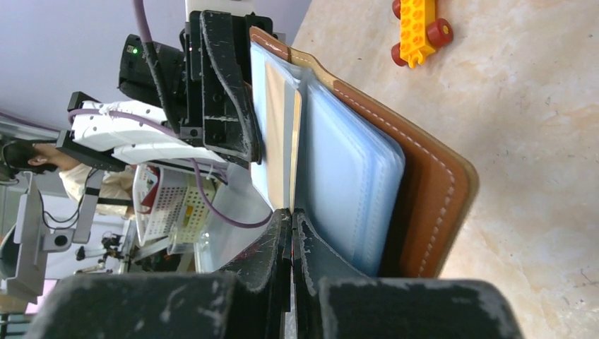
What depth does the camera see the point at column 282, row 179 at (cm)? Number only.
15.4
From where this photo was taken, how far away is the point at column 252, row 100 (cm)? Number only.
19.8
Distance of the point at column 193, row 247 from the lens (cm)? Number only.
91.6
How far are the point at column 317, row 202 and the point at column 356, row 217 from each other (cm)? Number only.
3.1
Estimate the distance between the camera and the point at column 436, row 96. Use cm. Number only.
32.0
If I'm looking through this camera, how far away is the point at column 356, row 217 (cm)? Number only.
10.5
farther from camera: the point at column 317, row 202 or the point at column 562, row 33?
point at column 562, row 33
